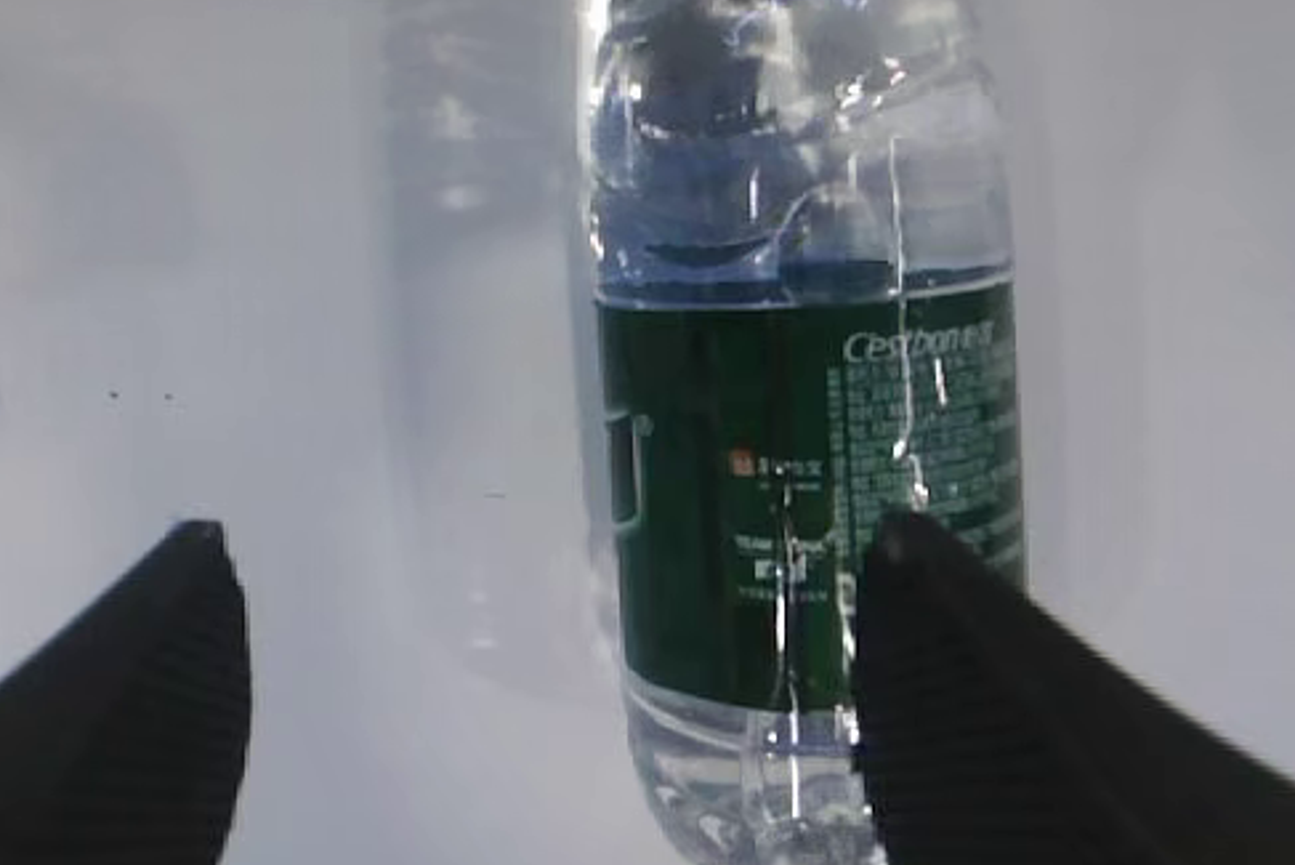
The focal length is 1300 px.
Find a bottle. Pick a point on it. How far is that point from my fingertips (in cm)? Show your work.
Where the fingertips would meet: pixel (541, 554), depth ≈ 12.1 cm
Bottle: pixel (799, 195), depth ≈ 17.0 cm
Forward = object depth − fingertip depth = 17.0 − 12.1 = 4.9 cm
Right of the fingertips ≈ 3.3 cm
Down from the fingertips ≈ -3.6 cm
Distance = √(forward² + right² + down²) = √(4.9² + 3.3² + (-3.6)²) = 6.9 cm
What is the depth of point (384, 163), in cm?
22.5
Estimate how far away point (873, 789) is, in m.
0.11
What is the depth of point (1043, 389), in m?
0.23
